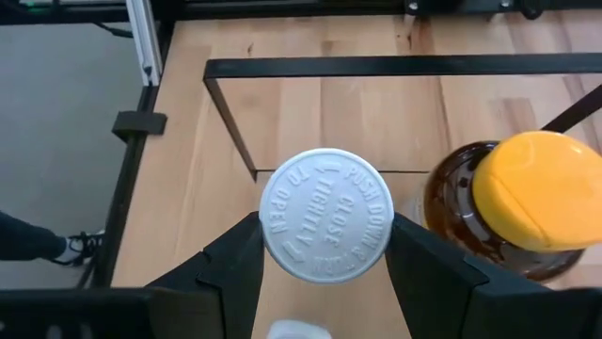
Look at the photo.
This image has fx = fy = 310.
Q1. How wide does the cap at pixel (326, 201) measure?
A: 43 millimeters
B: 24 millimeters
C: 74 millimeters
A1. A

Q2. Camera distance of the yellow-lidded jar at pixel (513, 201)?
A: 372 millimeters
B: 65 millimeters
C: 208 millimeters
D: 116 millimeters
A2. D

